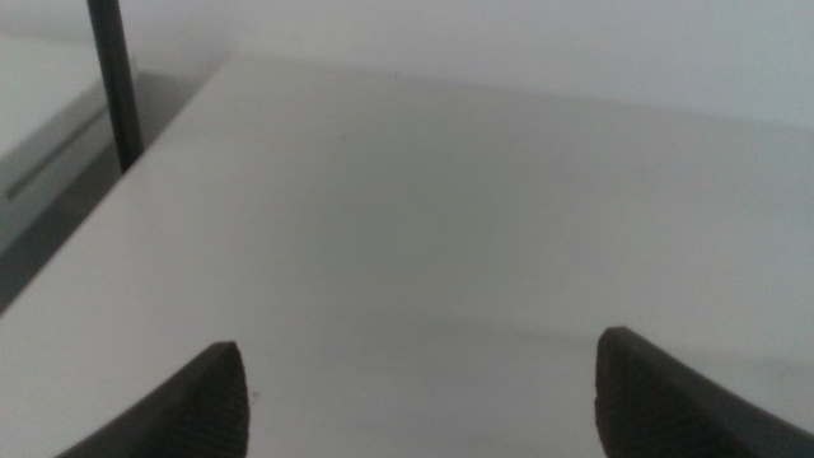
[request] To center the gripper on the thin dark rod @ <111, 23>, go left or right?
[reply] left
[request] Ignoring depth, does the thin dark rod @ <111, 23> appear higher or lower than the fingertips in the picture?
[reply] higher
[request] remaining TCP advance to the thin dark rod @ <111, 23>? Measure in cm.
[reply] 31.3
